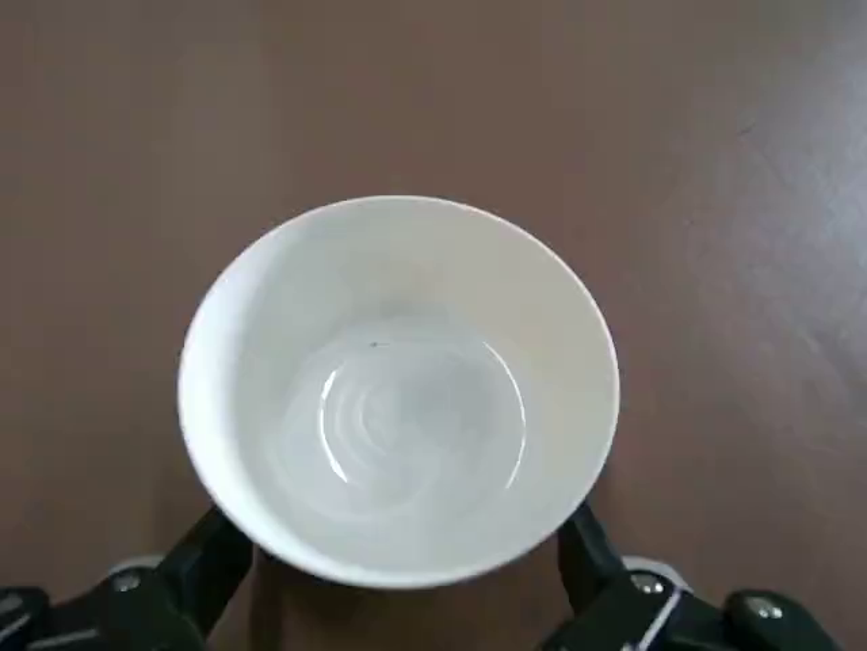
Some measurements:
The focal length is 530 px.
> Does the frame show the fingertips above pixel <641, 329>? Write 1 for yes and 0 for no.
0
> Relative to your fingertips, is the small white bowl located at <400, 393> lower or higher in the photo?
higher
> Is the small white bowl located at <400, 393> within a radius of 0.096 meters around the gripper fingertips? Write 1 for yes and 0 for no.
1
